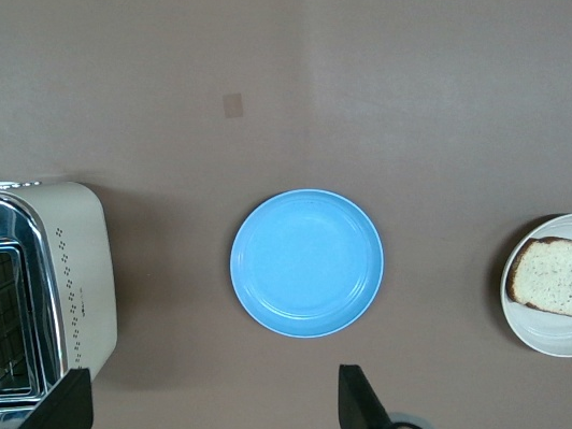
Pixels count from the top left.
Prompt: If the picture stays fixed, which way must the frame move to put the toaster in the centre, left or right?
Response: Left

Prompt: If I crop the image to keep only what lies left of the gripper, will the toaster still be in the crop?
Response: Yes

